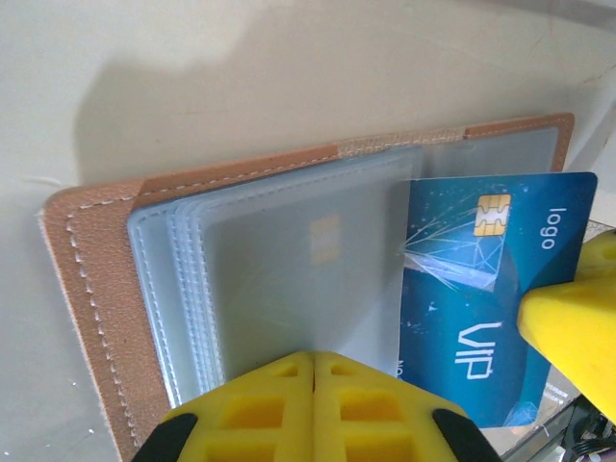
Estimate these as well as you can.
- front-most of point (127,134), point (401,277): point (127,134)
- point (278,178) or point (432,280) nearer camera: point (278,178)
- farther from lens, point (218,112) or point (509,389): point (509,389)
- point (134,139) distance from viewpoint: 65 mm
- spatial distance point (127,134) to point (218,112): 17 mm
